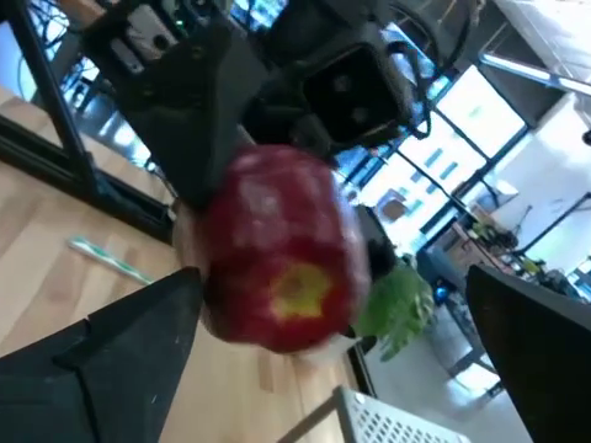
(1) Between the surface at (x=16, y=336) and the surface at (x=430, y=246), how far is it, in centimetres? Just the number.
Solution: 373.4
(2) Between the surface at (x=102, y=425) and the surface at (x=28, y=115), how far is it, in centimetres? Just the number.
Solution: 70.6
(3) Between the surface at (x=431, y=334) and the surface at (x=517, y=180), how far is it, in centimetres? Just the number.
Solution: 193.6
